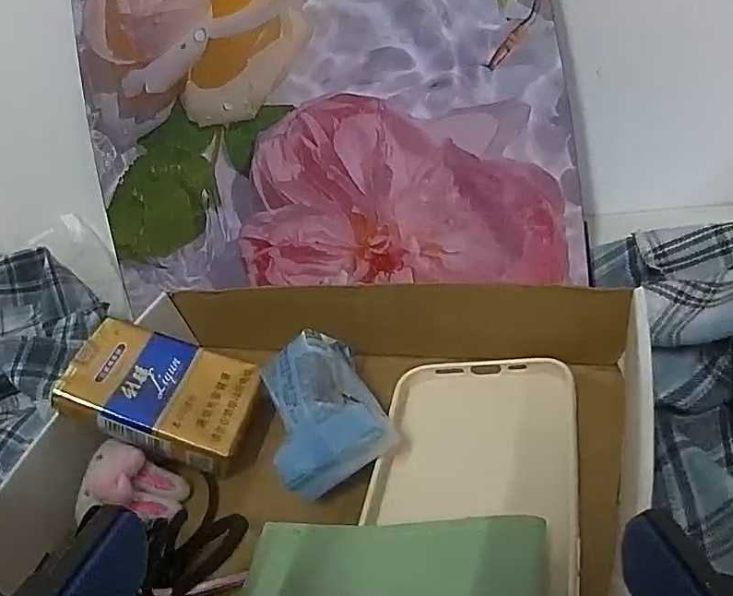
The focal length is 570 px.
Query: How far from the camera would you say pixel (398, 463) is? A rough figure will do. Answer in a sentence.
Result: From the lens, pixel (398, 463) is about 20 centimetres away.
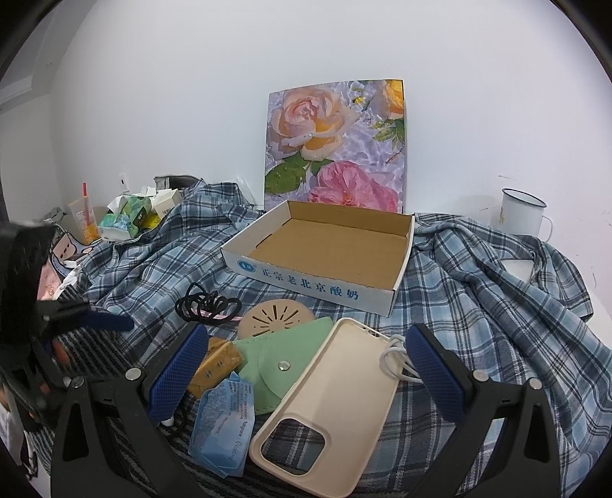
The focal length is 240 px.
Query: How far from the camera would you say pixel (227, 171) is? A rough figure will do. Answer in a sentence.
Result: From the lens, pixel (227, 171) is about 61 centimetres away.
